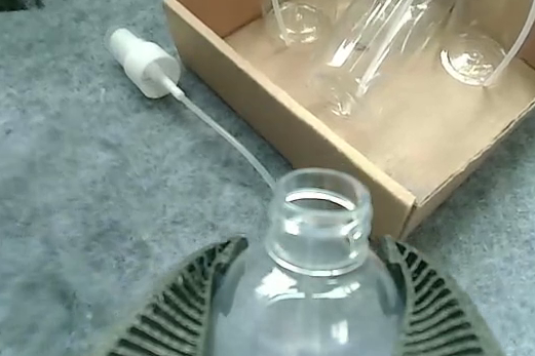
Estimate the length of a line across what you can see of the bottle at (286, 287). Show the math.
Real span ≈ 4.1 cm
Edges: (219, 287), (396, 287)
Span in pixels = 396 - 219 = 177 px
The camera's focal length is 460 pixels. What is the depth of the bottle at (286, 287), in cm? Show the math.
Distance from the camera = focal length × real span / span in pixels = 460 × 4.1 / 177 = 10.7 cm
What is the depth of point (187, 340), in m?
0.09
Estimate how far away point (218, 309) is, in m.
0.10
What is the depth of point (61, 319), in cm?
18.0
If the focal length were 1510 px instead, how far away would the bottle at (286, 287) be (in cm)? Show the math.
Distance from the camera = focal length × real span / span in pixels = 1510 × 4.1 / 177 = 35.0 cm
